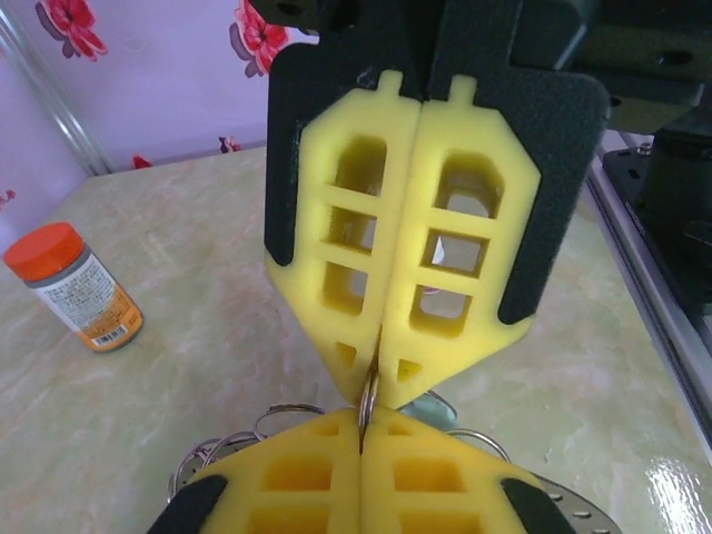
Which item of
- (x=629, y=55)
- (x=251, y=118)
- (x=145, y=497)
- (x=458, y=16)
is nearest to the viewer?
(x=458, y=16)

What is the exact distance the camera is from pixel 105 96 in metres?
0.682

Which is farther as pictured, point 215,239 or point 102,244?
point 102,244

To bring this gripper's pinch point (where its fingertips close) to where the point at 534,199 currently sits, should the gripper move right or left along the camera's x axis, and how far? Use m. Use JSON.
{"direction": "right", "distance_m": 0.026}

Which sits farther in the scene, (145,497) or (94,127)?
(94,127)

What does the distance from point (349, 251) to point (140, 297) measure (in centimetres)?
41.7

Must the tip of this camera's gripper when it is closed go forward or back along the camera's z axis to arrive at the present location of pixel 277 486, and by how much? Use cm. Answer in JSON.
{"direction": "back", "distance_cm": 2.5}

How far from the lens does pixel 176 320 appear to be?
0.396 meters

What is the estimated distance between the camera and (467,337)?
0.257 feet

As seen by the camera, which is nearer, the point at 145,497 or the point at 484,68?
the point at 484,68

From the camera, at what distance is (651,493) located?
213mm

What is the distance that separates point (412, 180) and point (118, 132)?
0.797 metres

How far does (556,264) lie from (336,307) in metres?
0.300

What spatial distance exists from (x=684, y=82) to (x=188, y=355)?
0.358 meters

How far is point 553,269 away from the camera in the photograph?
336 millimetres

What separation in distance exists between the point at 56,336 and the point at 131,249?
0.425 ft

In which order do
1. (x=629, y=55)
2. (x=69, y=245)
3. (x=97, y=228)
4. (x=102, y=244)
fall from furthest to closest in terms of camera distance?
(x=97, y=228) > (x=102, y=244) > (x=69, y=245) > (x=629, y=55)

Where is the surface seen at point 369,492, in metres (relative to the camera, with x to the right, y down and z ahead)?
(0.002, 0.032, 0.061)

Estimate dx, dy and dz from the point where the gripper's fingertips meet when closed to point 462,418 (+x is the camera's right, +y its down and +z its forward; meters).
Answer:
(0.063, 0.063, 0.169)

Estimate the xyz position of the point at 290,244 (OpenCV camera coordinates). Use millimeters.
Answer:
(-12, -4, 82)

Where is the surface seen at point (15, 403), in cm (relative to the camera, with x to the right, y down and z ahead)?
(-28.8, 11.5, 36.5)

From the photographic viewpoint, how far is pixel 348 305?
3.42 inches

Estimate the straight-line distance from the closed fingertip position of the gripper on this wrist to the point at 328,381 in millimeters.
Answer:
219

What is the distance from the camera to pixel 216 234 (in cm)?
49.4

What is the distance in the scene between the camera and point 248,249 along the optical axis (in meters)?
0.455

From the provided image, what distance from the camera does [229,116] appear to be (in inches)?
26.93

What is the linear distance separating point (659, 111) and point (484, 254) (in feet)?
0.201
